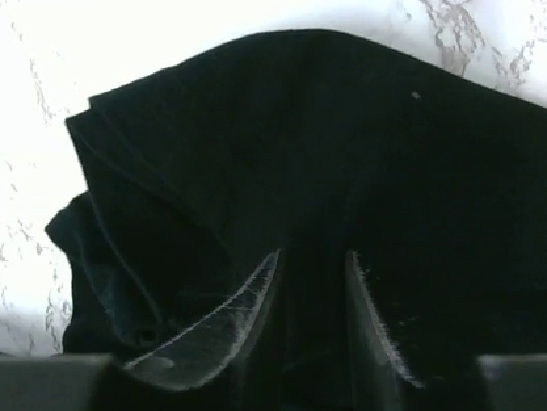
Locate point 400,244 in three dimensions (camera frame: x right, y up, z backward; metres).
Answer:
(0.036, -0.011, -0.142)

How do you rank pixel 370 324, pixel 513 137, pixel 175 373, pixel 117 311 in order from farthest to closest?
pixel 117 311
pixel 513 137
pixel 370 324
pixel 175 373

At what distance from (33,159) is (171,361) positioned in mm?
151

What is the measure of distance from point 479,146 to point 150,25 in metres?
0.117

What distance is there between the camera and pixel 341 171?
147 millimetres

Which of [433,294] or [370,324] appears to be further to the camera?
[433,294]

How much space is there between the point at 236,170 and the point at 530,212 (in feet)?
0.281

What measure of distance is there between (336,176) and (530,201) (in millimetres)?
53

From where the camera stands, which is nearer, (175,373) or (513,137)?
(175,373)

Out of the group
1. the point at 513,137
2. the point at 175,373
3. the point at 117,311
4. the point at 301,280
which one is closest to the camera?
the point at 175,373

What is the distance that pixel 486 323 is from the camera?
0.135 meters

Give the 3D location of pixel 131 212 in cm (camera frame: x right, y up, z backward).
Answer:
(-4.6, -0.2, -17.1)

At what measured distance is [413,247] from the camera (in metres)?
0.141

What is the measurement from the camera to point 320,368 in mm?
154

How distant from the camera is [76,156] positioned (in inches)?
7.62

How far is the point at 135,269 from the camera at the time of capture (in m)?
0.171

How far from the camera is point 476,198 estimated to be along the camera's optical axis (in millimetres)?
134

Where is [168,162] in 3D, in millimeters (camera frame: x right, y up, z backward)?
(-33, 14, -165)

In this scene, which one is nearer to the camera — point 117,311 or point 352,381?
point 352,381

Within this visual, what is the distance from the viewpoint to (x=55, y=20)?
0.194m

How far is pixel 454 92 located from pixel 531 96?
0.82 inches

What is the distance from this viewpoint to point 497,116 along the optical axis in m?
0.132

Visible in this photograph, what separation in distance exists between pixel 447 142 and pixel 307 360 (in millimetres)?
76
